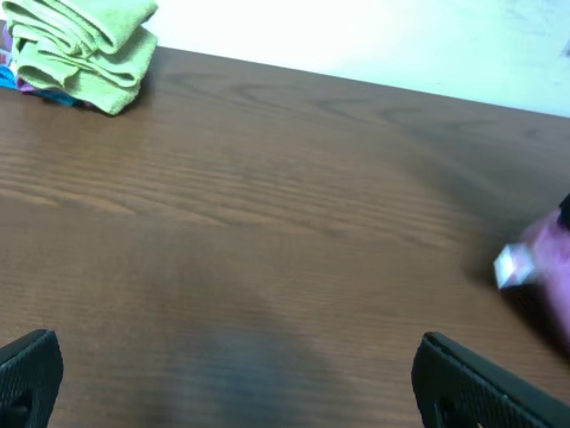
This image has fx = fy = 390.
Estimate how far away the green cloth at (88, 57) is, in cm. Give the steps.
Physical size ≈ 13.7 cm
Edges: (14, 57), (150, 57)
Apparent size = 150 − 14 = 136 px
Distance from the camera = focal length × physical size ÷ apparent size = 390 × 13.7 ÷ 136 = 39.3 cm
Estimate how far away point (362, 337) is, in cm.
27.0
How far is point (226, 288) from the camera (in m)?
0.280
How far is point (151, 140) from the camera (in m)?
0.393
